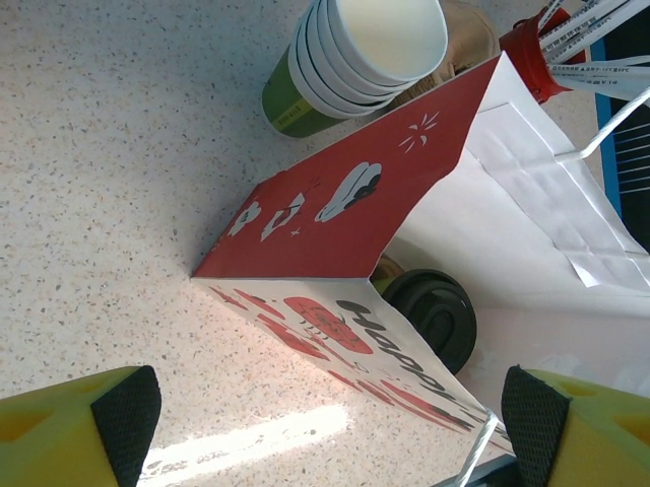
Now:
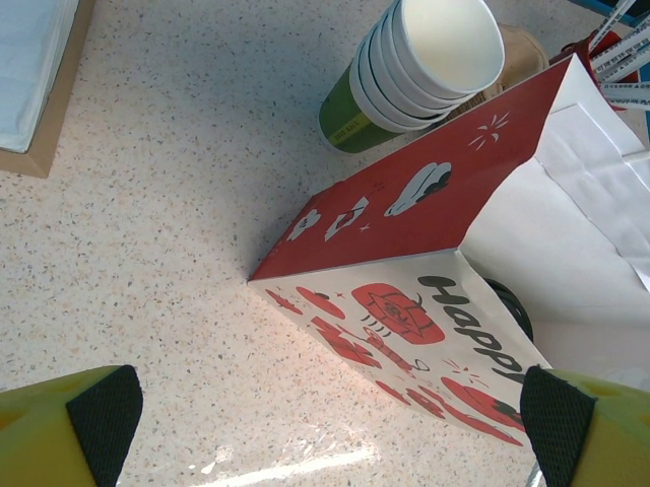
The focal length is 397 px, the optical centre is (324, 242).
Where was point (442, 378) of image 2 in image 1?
[381, 381]
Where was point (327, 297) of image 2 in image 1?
[264, 301]
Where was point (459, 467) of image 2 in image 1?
[412, 445]
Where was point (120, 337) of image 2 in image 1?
[50, 344]
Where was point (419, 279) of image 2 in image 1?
[337, 302]
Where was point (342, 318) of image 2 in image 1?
[283, 318]
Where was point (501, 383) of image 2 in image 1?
[430, 395]
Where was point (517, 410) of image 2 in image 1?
[452, 414]
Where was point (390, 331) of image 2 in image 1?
[327, 336]
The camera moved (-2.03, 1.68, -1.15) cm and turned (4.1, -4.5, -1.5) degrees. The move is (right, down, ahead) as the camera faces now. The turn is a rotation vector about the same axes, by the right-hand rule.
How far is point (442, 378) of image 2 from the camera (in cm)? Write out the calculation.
In image 1: (381, 381)
Lens distortion: small
Corrected for the turn = (381, 381) rotated by (-4.1, 4.5, 1.5) degrees = (411, 418)
Parallax in y = 418 − 378 = 40 px
Pixels from centre = 418 − 242 = 176 px
Depth = (focal length × move down − pixels from centre × move ahead) ÷ parallax = (397 × 1.68 − 176 × (-1.15)) ÷ 40 = (666.96 − (-202.4)) ÷ 40 = 869.36 ÷ 40 = 21.7 cm
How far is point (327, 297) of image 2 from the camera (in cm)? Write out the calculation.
In image 1: (264, 301)
Lens distortion: small
Corrected for the turn = (264, 301) rotated by (-4.1, 4.5, 1.5) degrees = (293, 329)
Parallax in x = 293 − 327 = -34 px
Pixels from centre = 293 − 324 = -31 px
Depth = (focal length × move right − pixels from centre × move ahead) ÷ parallax = (397 × (-2.03) − (-31) × (-1.15)) ÷ (-34) = (-805.91 − 35.65) ÷ (-34) = -841.56 ÷ (-34) = 24.8 cm
